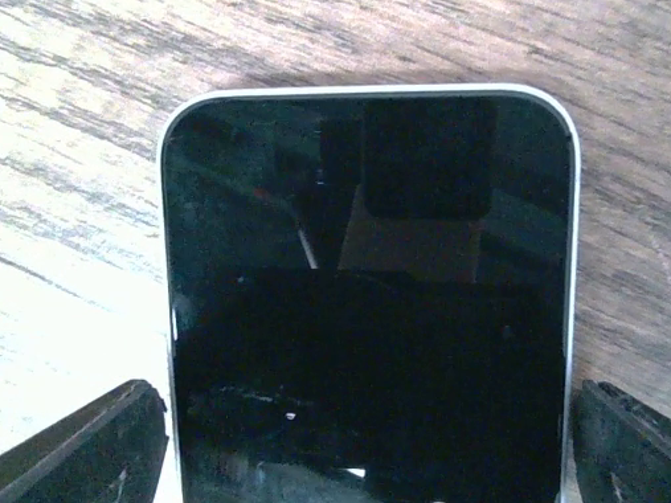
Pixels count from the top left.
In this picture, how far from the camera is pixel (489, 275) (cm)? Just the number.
8.6

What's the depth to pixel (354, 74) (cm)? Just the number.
8.9

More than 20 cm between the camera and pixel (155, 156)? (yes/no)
no

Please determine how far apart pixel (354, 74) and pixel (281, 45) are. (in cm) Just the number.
1.4

